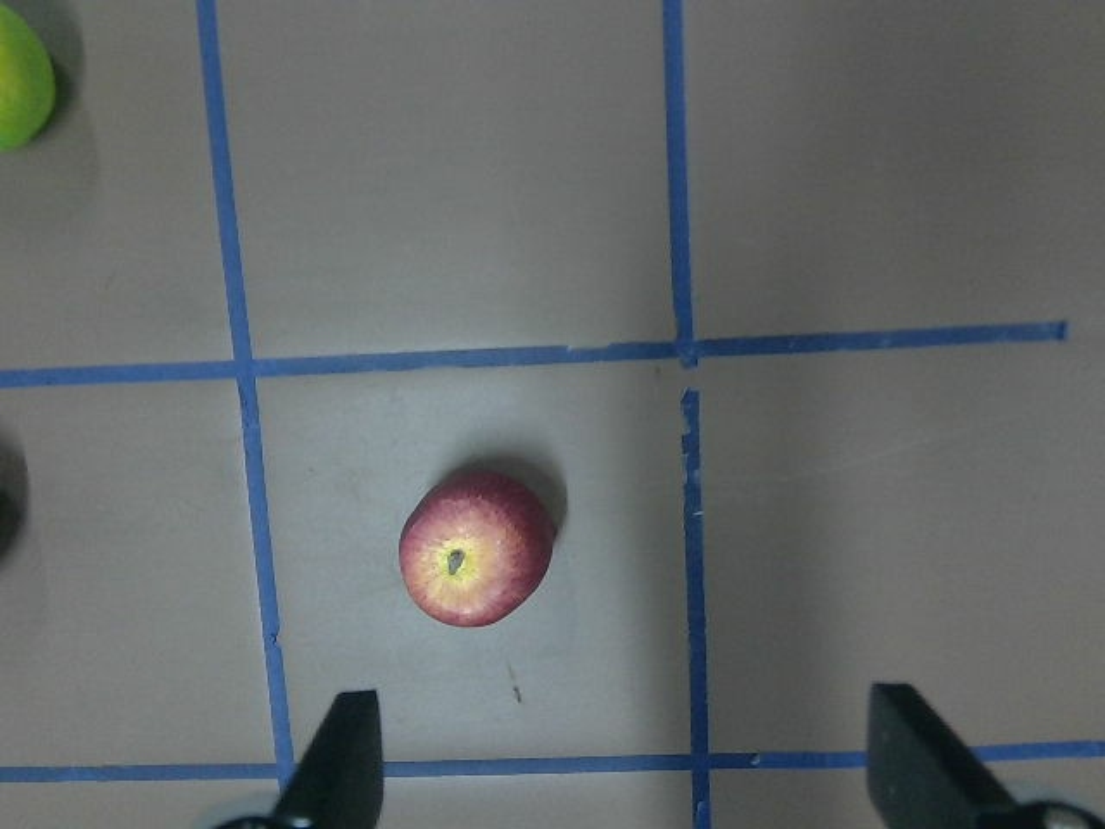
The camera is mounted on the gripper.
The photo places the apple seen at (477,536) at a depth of 38.8 cm.
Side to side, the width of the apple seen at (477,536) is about 7.9 cm.
